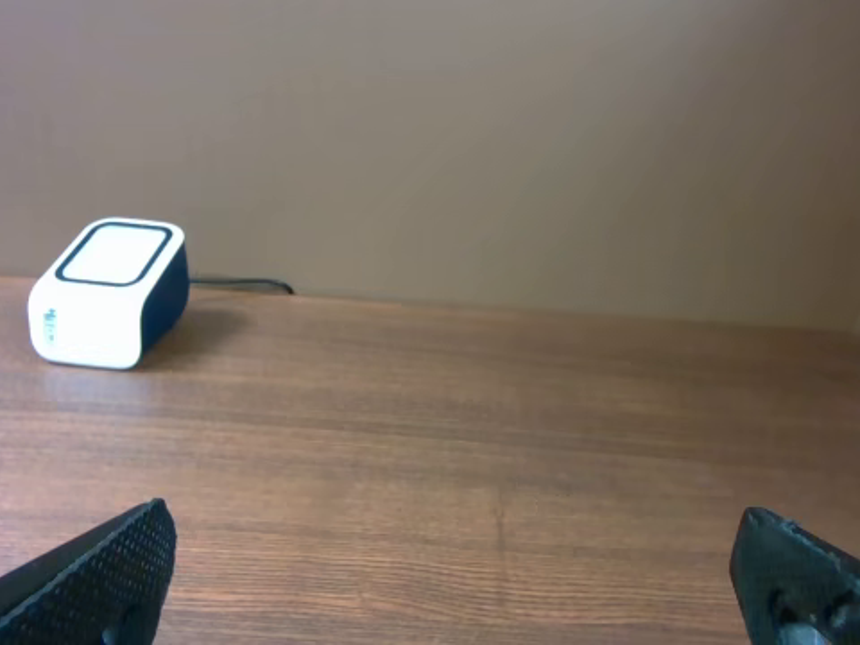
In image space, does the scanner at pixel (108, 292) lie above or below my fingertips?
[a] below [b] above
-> b
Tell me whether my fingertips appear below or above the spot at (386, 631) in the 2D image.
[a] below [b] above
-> b
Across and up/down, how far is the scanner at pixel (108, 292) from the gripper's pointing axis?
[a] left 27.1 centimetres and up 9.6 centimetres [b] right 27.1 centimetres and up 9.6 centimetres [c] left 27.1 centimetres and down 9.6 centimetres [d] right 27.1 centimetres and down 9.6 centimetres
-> c
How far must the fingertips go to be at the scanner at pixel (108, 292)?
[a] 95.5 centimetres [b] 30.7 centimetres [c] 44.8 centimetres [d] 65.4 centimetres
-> c
